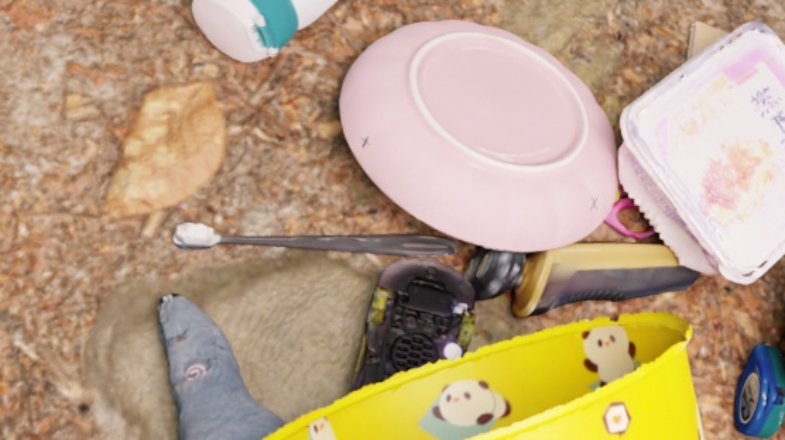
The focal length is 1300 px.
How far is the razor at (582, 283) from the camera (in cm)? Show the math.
Edges: (471, 286), (697, 272)
Physical size across the view ≈ 15.0 cm
Size in the image = √((697 − 471)² + (286 − 272)²) = 226 px
Depth = focal length × physical size / size in the image = 1300 × 15.0 / 226 = 86.3 cm
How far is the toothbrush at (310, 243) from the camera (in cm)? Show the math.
Edges: (173, 236), (457, 245)
Physical size across the view ≈ 18.2 cm
Size in the image = √((457 − 173)² + (245 − 236)²) = 284 px
Depth = focal length × physical size / size in the image = 1300 × 18.2 / 284 = 83.3 cm
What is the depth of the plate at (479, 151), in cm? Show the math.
Edges: (343, 137), (614, 137)
Physical size across the view ≈ 17.5 cm
Size in the image = 614 − 343 = 271 px
Depth = focal length × physical size / size in the image = 1300 × 17.5 / 271 = 83.9 cm
